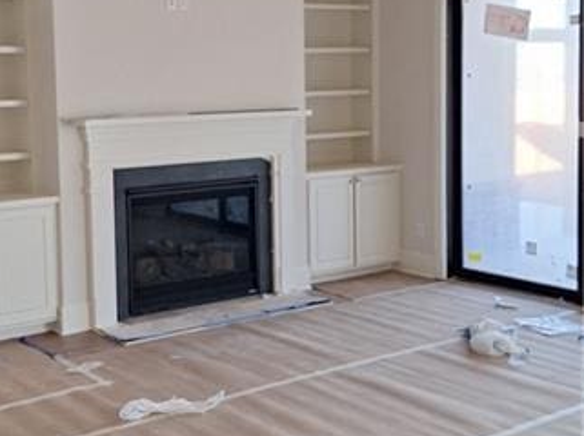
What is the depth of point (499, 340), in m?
4.945
